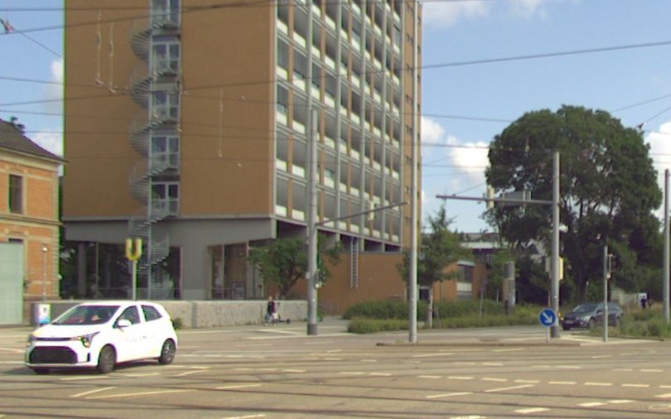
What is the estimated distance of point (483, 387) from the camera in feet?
46.8

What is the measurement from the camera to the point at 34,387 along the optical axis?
51.5ft

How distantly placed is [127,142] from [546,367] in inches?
2216

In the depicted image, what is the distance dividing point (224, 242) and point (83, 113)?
15775 millimetres

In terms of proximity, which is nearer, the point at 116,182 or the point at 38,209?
the point at 38,209

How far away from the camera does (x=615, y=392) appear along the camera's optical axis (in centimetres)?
1309

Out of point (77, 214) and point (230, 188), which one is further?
point (77, 214)

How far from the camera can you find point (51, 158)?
6012 centimetres

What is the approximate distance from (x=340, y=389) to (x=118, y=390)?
12.6 ft

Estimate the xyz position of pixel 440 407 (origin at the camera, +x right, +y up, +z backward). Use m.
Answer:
(1.50, -2.76, -11.66)

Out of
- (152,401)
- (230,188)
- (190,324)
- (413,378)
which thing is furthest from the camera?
(230,188)

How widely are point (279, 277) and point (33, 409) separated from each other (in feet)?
162

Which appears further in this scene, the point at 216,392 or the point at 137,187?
the point at 137,187

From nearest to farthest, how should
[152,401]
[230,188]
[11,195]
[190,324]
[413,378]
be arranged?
[152,401]
[413,378]
[190,324]
[11,195]
[230,188]

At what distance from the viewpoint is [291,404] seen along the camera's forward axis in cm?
1244

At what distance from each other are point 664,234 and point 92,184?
161 feet

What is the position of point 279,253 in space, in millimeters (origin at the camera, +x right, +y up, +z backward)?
(-3906, -3253, -63346)

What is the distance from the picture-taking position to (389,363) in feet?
65.6

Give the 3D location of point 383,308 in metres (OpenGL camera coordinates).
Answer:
(3.50, -6.80, -58.58)

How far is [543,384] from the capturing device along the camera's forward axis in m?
14.3

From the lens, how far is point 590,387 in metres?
13.9

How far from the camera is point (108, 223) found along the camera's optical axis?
70250 mm

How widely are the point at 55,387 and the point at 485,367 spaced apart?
866cm
